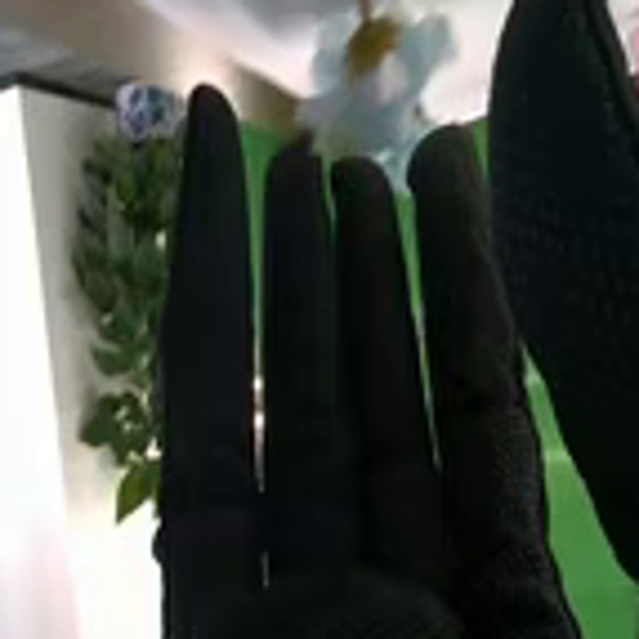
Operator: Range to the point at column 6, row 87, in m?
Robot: 2.287 metres.
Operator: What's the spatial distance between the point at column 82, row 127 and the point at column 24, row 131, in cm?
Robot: 37.2 centimetres.
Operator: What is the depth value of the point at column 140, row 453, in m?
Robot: 2.772 metres.
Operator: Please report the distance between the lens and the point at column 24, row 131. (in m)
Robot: 2.291 metres.
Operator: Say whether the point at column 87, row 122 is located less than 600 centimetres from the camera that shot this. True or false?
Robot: True.
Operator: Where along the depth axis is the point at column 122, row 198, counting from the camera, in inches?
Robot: 104.5 inches.
